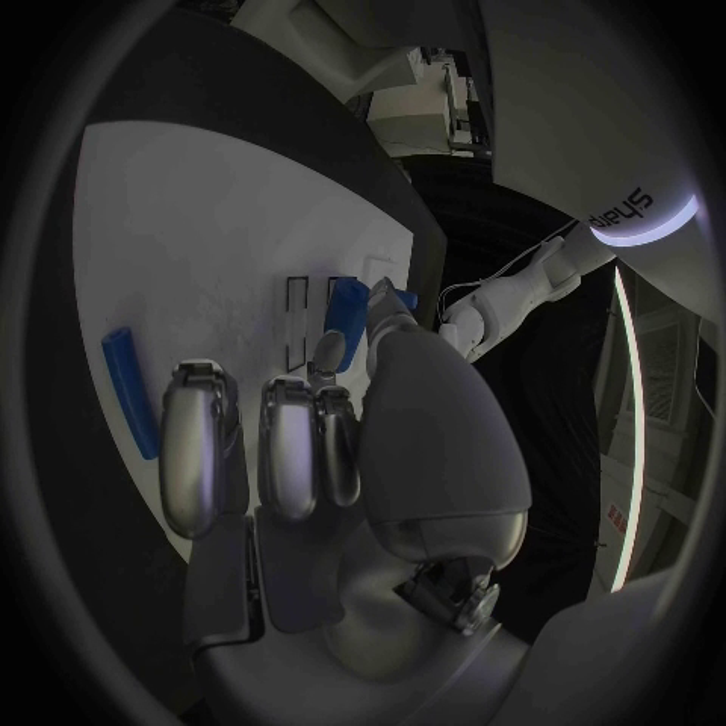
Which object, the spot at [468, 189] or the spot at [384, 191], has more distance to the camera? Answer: The spot at [468, 189]
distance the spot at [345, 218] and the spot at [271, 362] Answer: 123 millimetres
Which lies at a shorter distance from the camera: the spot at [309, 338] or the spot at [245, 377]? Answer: The spot at [245, 377]
